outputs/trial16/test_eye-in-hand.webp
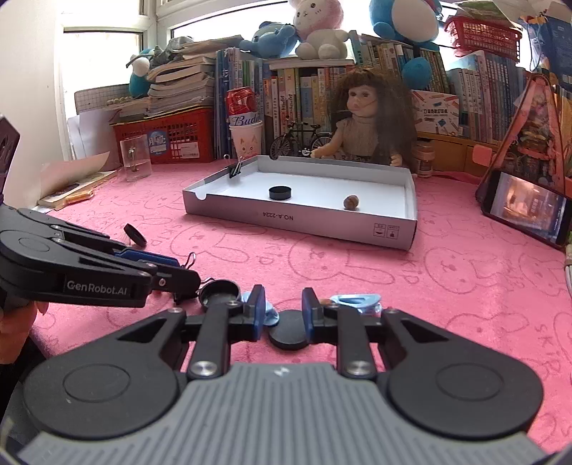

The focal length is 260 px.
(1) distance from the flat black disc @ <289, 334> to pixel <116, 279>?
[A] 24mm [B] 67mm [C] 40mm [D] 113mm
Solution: [D] 113mm
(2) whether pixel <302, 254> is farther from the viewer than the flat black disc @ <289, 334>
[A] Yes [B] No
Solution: [A] Yes
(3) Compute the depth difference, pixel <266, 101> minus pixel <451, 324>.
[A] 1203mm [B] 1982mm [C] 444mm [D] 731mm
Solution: [C] 444mm
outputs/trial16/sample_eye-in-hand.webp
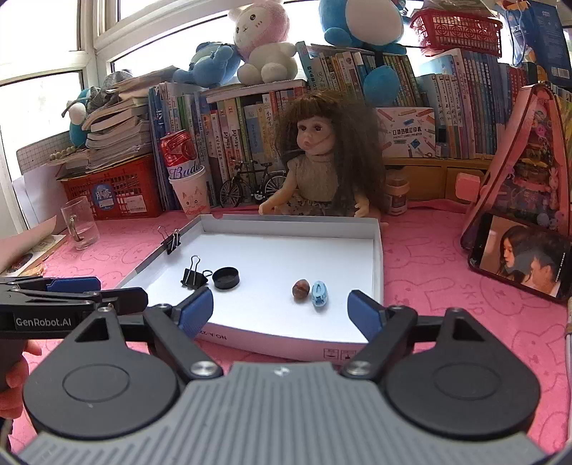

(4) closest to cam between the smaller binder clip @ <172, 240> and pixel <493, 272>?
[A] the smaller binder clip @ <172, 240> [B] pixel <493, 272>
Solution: [B] pixel <493, 272>
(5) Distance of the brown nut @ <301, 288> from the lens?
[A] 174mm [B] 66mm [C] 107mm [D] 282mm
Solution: [D] 282mm
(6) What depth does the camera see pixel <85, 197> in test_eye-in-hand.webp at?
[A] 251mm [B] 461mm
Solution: [B] 461mm
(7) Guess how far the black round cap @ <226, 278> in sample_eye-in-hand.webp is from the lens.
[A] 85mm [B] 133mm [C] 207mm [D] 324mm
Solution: [D] 324mm
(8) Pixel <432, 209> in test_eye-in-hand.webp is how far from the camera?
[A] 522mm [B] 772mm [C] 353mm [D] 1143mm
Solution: [C] 353mm
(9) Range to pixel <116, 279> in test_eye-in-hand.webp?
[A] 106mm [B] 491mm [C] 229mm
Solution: [A] 106mm
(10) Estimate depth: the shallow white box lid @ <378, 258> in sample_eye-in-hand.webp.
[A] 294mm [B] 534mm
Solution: [A] 294mm
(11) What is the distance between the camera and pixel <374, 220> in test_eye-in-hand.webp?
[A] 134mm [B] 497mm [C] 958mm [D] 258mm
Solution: [D] 258mm
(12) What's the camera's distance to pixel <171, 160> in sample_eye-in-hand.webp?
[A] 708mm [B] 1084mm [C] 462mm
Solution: [C] 462mm
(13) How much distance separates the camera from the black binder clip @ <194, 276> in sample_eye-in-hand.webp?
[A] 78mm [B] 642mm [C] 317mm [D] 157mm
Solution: [C] 317mm
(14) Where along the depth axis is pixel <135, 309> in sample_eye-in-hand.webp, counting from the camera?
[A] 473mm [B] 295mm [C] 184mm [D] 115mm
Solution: [C] 184mm
